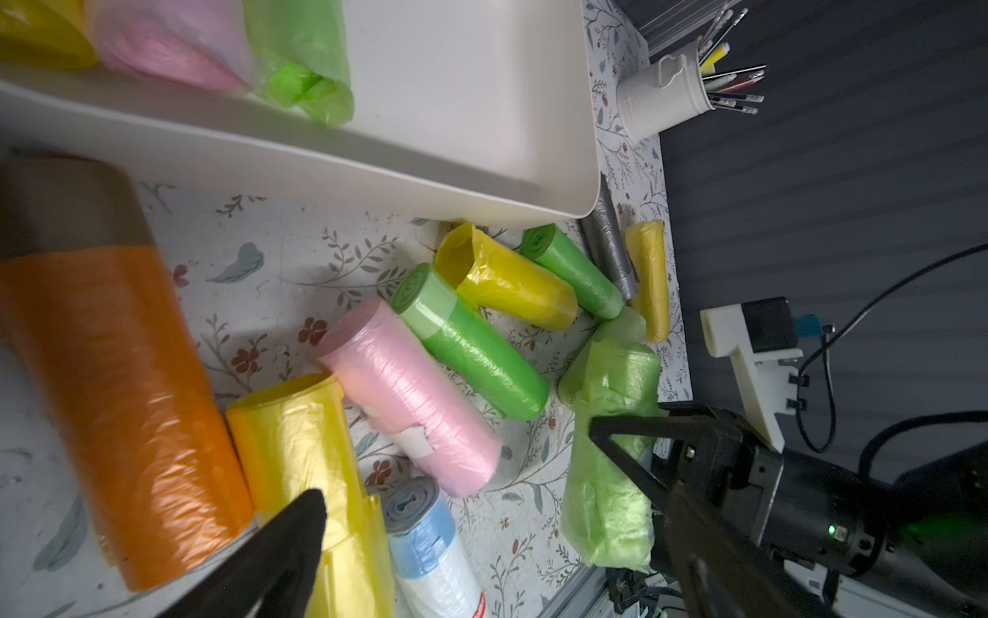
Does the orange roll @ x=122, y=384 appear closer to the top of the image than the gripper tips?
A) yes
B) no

A)

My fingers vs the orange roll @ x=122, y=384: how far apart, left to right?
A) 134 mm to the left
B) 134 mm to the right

A)

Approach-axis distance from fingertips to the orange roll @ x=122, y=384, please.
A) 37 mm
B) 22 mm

A)

